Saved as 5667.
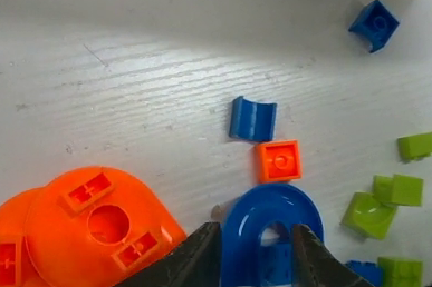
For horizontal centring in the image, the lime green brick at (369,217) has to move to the left.
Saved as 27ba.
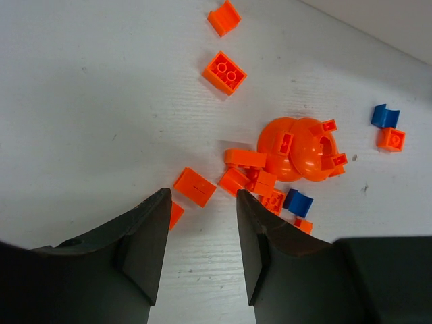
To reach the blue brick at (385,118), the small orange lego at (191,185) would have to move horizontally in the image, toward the right.
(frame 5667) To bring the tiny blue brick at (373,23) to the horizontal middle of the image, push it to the left.
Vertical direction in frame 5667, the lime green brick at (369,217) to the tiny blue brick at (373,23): up.
